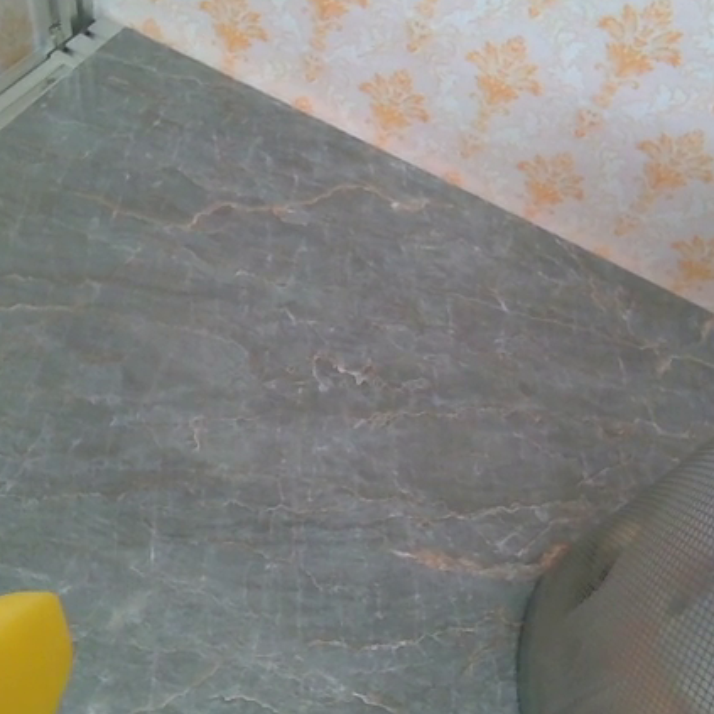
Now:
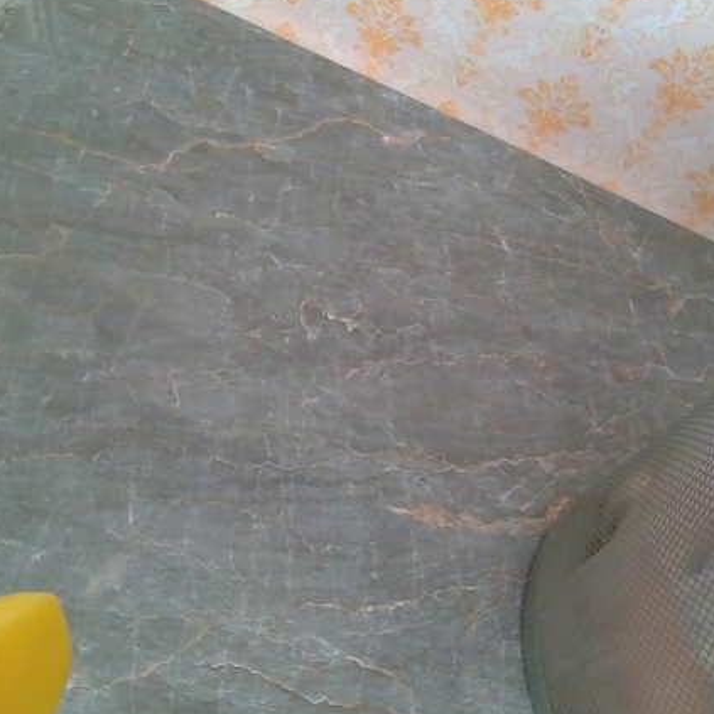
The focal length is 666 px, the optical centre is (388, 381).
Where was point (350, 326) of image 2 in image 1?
[359, 379]
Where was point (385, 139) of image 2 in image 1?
[394, 205]
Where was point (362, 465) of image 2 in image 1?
[368, 510]
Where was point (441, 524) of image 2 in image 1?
[442, 567]
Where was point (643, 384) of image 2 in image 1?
[633, 438]
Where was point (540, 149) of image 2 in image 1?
[537, 217]
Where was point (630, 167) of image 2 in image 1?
[620, 236]
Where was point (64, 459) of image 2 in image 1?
[92, 499]
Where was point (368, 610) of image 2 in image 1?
[373, 648]
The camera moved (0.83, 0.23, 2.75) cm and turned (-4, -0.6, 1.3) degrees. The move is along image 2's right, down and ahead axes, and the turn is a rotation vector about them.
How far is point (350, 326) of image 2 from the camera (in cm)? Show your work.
In image 1: (359, 379)
Lens distortion: small
Corrected for the turn = (359, 379) rotated by (4, 0.6, -1.3) degrees = (365, 333)
Parallax in x = 365 - 350 = 15 px
Pixels from centre = 365 - 388 = -23 px
Depth = (focal length * move right - pixels from centre * move ahead) / parallax = (666 * 0.83 - (-23) * 2.75) / 15 = (552.78 - (-63.25)) / 15 = 616.03 / 15 = 41.1 cm
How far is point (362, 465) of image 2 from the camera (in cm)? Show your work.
In image 1: (368, 510)
Lens distortion: small
Corrected for the turn = (368, 510) rotated by (4, 0.6, -1.3) degrees = (378, 463)
Parallax in x = 378 - 362 = 16 px
Pixels from centre = 378 - 388 = -10 px
Depth = (focal length * move right - pixels from centre * move ahead) / parallax = (666 * 0.83 - (-10) * 2.75) / 16 = (552.78 - (-27.5)) / 16 = 580.28 / 16 = 36.3 cm
